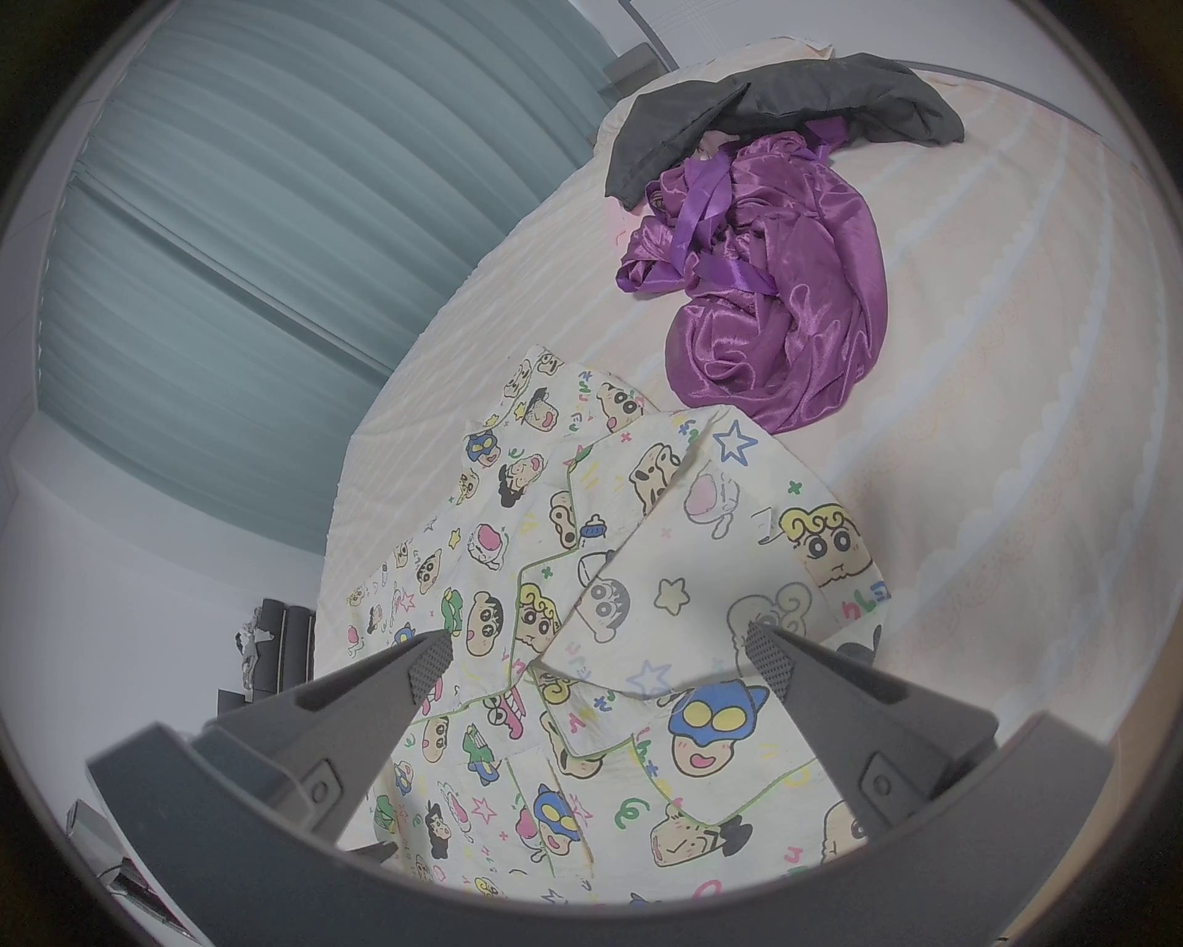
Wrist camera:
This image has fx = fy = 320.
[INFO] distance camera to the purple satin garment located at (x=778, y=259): 174 mm
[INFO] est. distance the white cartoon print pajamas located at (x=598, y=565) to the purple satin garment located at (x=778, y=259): 242 mm
